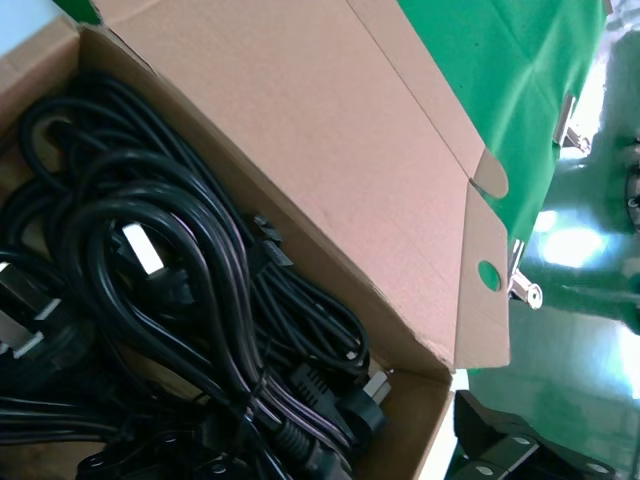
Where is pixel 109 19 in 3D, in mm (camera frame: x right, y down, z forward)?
(-76, -79, 138)

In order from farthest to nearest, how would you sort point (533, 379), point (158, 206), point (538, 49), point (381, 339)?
point (533, 379), point (538, 49), point (381, 339), point (158, 206)

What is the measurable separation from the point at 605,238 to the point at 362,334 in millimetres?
2821

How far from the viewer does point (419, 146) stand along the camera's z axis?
0.900ft

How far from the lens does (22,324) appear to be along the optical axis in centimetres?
13.7

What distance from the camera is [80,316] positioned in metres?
0.144

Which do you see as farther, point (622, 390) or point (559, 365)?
point (622, 390)

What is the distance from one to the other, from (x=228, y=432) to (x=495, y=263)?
9.34 inches

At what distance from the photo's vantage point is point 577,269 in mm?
2191

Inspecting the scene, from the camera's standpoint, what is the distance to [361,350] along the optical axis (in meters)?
0.219

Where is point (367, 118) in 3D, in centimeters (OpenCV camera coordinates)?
(2.7, -7.5, 23.8)

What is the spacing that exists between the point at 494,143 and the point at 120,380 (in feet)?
1.180

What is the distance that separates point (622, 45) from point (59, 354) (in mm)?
3688

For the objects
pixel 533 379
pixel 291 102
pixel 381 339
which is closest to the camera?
pixel 291 102

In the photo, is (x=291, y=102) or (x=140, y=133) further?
(x=291, y=102)

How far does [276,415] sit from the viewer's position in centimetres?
15.5

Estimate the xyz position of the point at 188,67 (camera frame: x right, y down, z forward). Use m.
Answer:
(-0.054, -0.070, 0.157)

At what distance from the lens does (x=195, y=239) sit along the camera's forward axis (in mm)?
146

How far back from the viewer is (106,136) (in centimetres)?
15.4

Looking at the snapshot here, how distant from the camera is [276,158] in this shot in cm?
17.8

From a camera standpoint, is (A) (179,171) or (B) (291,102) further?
(B) (291,102)

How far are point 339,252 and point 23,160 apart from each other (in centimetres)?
13.9

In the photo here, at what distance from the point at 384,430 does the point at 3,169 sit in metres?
0.235
